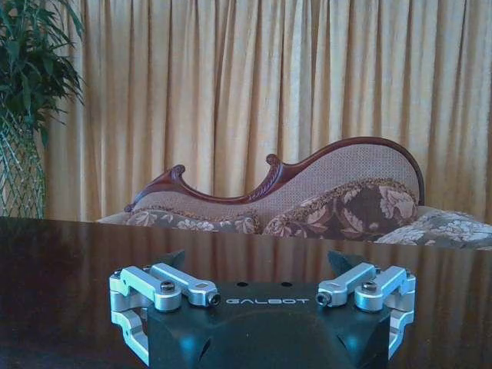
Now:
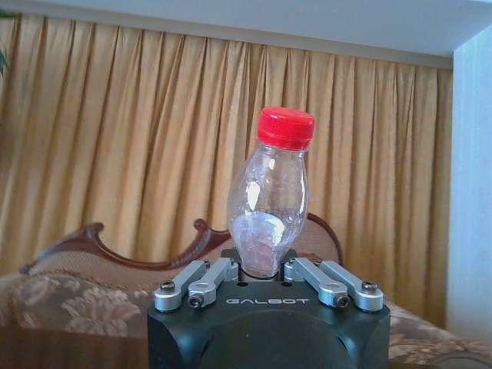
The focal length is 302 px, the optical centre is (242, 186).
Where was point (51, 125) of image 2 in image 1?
[127, 82]
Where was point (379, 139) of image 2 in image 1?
[471, 48]
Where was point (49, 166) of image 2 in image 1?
[131, 120]
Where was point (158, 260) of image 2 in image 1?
[236, 195]
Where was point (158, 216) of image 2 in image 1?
[231, 157]
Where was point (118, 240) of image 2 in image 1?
[197, 179]
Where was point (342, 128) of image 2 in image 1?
[422, 42]
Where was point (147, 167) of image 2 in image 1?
[215, 111]
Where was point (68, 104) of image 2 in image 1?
[137, 59]
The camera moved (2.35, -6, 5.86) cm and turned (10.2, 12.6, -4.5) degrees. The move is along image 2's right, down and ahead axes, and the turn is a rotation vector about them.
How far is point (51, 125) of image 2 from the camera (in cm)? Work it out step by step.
In image 1: (127, 82)
Lens distortion: small
Without the rotation = (127, 82) rotated by (-10.2, -12.6, 4.5) degrees = (58, 119)
Disparity in x = 58 - 51 = 7 px, too small to triangulate
Estimated depth ~ 217.5 cm
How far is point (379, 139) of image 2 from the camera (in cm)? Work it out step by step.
In image 1: (471, 48)
Lens distortion: small
Without the rotation = (471, 48) rotated by (-10.2, -12.6, 4.5) degrees = (378, 134)
Disparity in y = 134 - 139 = -5 px, too small to triangulate
Estimated depth ~ 235.4 cm
